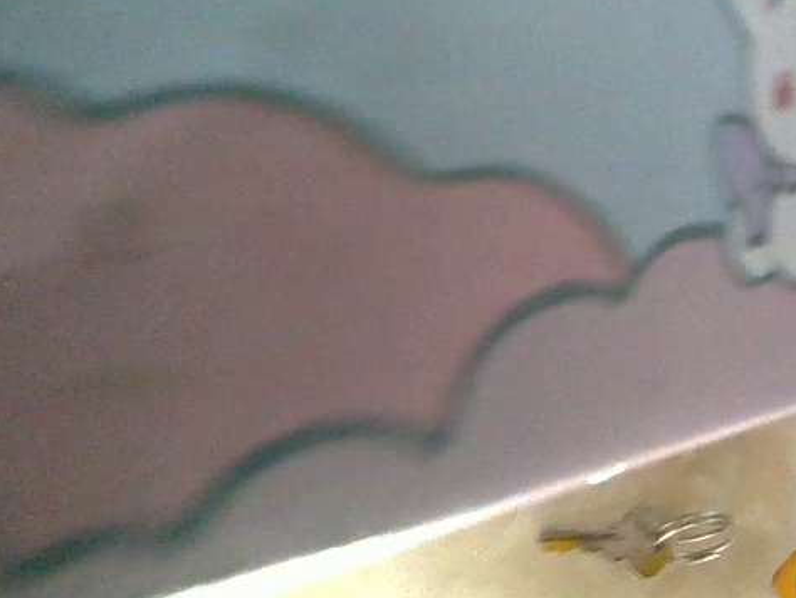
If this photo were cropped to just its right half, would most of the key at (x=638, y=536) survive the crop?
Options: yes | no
yes

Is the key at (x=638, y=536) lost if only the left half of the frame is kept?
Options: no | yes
yes

